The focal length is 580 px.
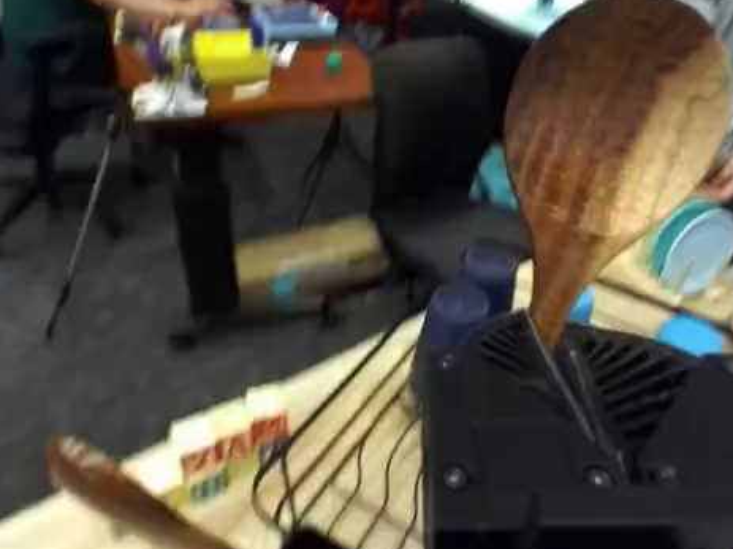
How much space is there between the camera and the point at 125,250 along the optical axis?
230.9cm

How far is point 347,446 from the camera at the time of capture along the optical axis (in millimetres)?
531

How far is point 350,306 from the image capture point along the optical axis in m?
2.125

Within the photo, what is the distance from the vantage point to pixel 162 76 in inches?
55.41

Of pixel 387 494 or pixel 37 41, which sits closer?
pixel 387 494

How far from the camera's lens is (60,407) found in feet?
5.613

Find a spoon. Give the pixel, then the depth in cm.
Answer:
(607, 133), 17.2 cm

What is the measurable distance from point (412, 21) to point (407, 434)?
1.966m

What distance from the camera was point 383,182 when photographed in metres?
1.607

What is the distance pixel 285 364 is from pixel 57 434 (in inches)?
25.43

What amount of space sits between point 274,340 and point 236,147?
4.570 feet

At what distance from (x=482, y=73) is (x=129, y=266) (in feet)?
4.839

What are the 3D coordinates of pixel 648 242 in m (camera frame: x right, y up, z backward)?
(0.405, 0.046, -0.799)

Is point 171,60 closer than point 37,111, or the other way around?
point 171,60

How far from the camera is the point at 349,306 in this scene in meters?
2.125

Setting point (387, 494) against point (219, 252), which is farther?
point (219, 252)

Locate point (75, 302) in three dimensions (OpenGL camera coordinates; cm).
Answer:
(-98.9, -9.8, -205.7)

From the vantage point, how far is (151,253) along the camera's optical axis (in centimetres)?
230.3
